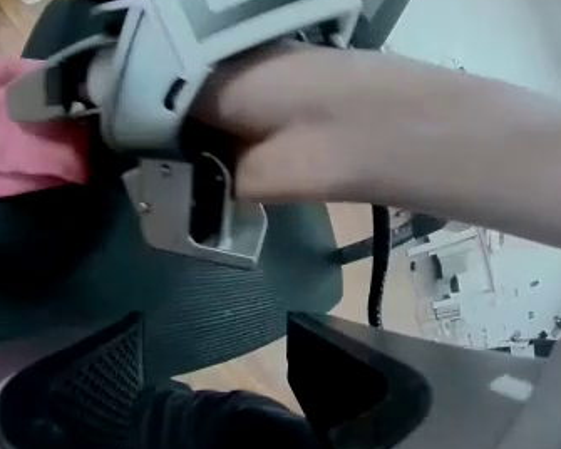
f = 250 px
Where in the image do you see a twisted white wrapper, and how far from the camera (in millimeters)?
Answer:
I don't see the twisted white wrapper anywhere in the frame.
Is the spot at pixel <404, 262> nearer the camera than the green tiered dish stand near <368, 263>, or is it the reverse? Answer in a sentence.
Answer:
I can't tell, because I don't see any green tiered dish stand.
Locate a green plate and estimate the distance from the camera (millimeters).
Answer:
I can't see the green plate here.
what is distance of the seat near <124, 275> to the camera
Measure in millimeters. Tell me briefly.
Answer:
The depth is 176 mm.
